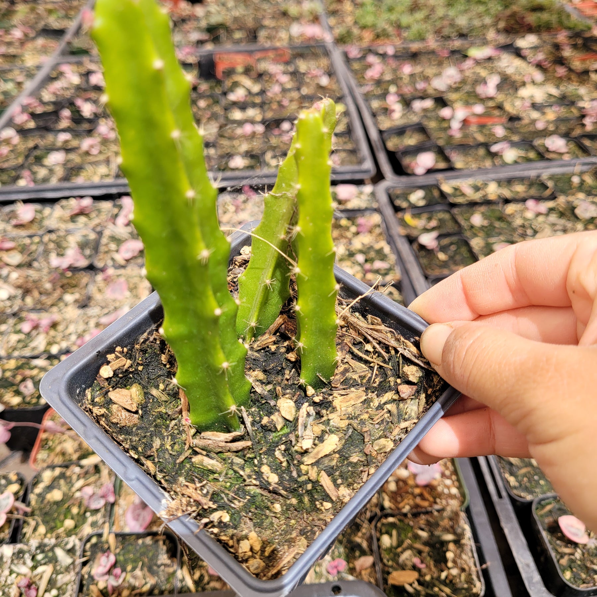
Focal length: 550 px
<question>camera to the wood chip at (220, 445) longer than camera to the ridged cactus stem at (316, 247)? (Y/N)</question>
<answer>Y.</answer>
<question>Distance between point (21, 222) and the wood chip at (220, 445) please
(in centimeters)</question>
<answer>Close to 24.8 centimeters.</answer>
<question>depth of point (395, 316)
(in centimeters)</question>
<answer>17.7 centimeters.</answer>
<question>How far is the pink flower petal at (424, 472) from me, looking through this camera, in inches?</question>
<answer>Estimated at 9.5 inches.</answer>
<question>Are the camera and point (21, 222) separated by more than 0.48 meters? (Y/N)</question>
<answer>N.</answer>
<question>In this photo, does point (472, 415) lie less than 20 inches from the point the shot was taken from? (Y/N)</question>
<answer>Y.</answer>
